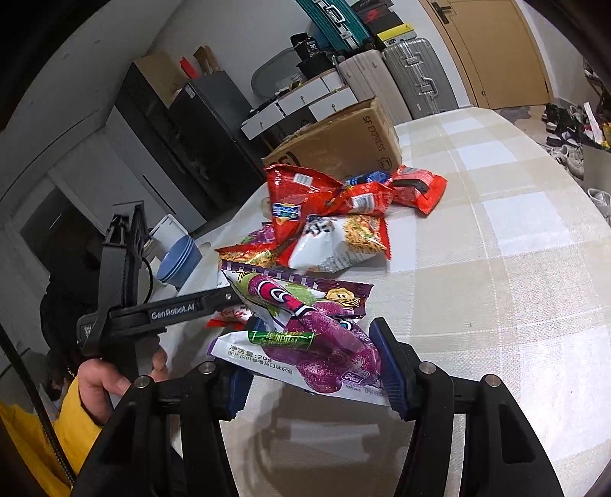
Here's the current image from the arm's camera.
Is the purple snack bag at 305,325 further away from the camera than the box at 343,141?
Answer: No.
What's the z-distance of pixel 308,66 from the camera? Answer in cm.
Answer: 126.8 cm.
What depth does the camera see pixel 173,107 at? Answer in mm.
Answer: 1615 mm.
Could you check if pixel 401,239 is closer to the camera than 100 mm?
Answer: No.
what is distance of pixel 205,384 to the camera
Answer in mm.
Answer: 67 mm.
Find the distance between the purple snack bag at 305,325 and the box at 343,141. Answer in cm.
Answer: 27.1 cm.
